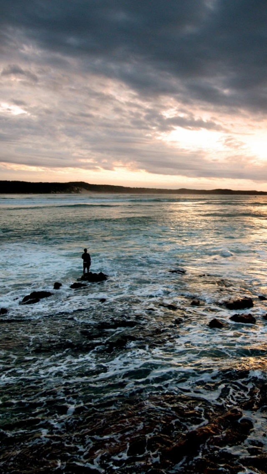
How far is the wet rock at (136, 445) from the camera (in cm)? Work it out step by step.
Endpoints: (128, 446), (145, 446)
Real size ≈ 28.7 cm
Size in pixels = 145 - 128 = 17 px
Focal length ≈ 290 px
Distance from the camera = focal length × real size / size in pixels = 290 × 28.7 / 17 = 489.6 cm
